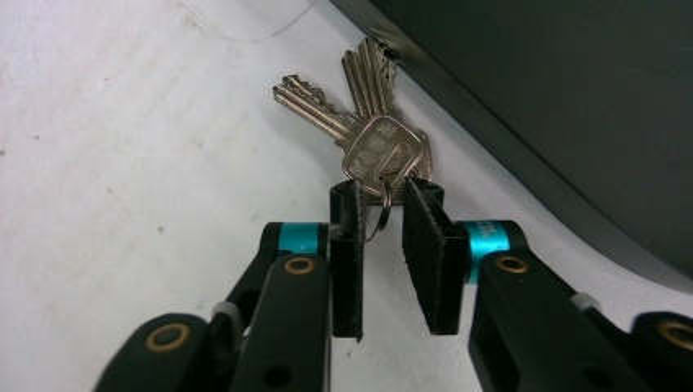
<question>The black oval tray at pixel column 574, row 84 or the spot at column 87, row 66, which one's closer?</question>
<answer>black oval tray at pixel column 574, row 84</answer>
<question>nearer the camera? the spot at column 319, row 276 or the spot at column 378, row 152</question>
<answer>spot at column 319, row 276</answer>
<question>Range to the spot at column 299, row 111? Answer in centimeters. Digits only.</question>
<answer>11.7</answer>
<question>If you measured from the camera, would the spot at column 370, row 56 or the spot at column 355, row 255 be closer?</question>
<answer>spot at column 355, row 255</answer>
